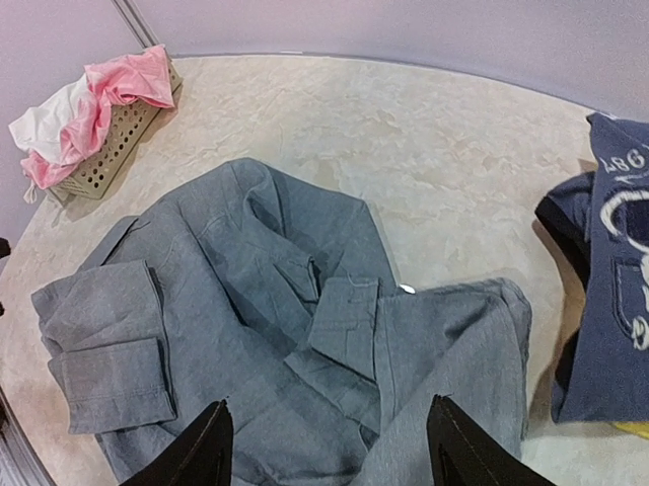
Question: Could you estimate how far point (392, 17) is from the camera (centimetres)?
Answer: 39 centimetres.

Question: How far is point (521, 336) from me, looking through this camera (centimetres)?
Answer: 20 centimetres.

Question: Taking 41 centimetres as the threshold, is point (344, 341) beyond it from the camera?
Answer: No.

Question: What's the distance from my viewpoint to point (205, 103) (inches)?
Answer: 20 inches.

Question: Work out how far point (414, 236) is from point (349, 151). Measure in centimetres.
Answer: 13 centimetres.

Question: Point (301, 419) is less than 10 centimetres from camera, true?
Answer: No.

